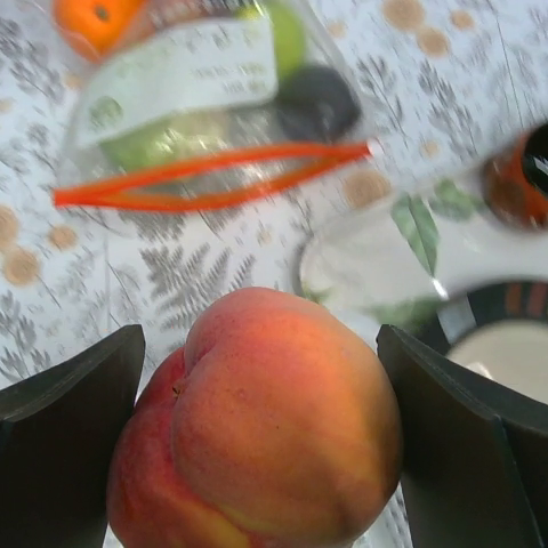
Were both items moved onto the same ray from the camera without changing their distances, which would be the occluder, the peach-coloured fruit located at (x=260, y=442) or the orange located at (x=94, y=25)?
the peach-coloured fruit
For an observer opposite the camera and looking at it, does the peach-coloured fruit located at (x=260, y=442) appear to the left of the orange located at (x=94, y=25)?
yes
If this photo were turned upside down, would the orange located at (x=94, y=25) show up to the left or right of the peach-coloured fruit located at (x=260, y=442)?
right
